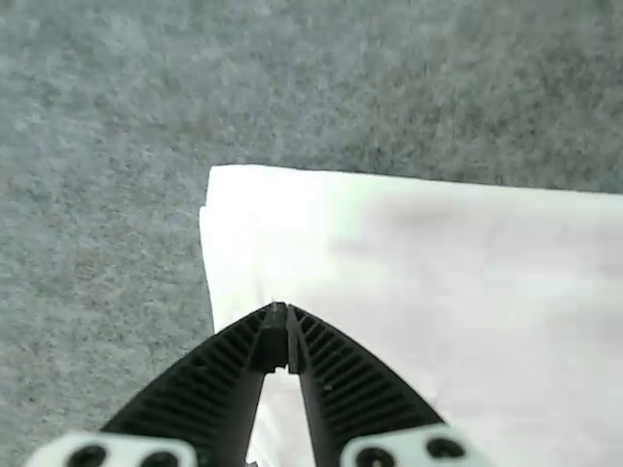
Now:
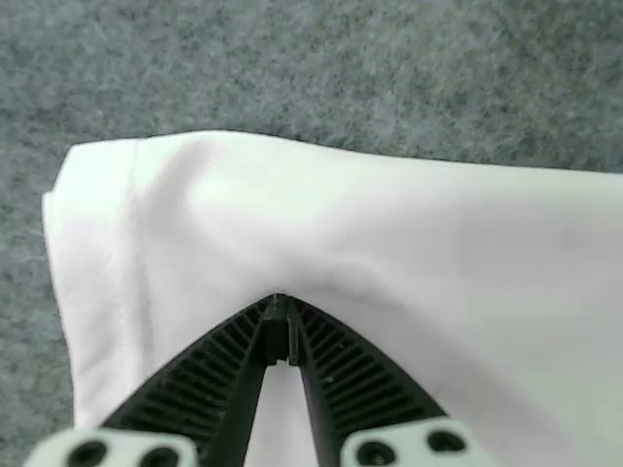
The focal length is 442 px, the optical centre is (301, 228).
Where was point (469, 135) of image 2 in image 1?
[505, 150]
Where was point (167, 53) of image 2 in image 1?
[286, 85]
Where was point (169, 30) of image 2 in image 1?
[288, 68]
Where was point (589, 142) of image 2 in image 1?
[590, 156]
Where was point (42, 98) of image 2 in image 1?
[187, 116]
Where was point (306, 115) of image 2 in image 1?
[386, 134]
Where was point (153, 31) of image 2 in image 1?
[275, 69]
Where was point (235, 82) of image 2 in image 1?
[335, 109]
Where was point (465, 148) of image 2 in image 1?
[500, 160]
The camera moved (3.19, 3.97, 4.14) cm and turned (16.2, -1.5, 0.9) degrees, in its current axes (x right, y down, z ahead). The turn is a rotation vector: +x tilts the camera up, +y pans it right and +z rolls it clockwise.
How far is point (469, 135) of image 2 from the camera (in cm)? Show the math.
Match in image 1: (505, 150)
Lens distortion: small
Without the rotation = (505, 150) rotated by (-16.2, 1.5, -0.9) degrees = (517, 272)
Disparity in y = 272 - 135 = 137 px
Pixels from centre = 272 - 228 = 44 px
Depth = (focal length * move down - pixels from centre * move ahead) / disparity = (442 * 3.97 - 44 * 4.14) / 137 = (1754.74 - 182.16) / 137 = 1572.58 / 137 = 11.5 cm
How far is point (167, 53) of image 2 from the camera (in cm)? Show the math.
Match in image 1: (286, 85)
Lens distortion: small
Without the rotation = (286, 85) rotated by (-16.2, 1.5, -0.9) degrees = (297, 215)
Disparity in y = 215 - 53 = 162 px
Pixels from centre = 215 - 228 = -13 px
Depth = (focal length * move down - pixels from centre * move ahead) / disparity = (442 * 3.97 - (-13) * 4.14) / 162 = (1754.74 - (-53.82)) / 162 = 1808.56 / 162 = 11.2 cm
